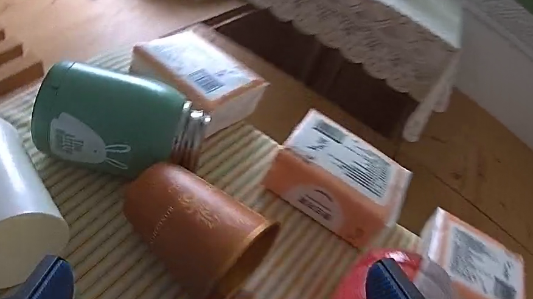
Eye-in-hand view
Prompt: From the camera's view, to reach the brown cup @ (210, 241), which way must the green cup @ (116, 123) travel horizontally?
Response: right

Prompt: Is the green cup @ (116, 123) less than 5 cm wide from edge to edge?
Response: no

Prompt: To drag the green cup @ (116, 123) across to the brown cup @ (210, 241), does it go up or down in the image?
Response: down

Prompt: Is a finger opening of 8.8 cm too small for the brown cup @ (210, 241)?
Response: no

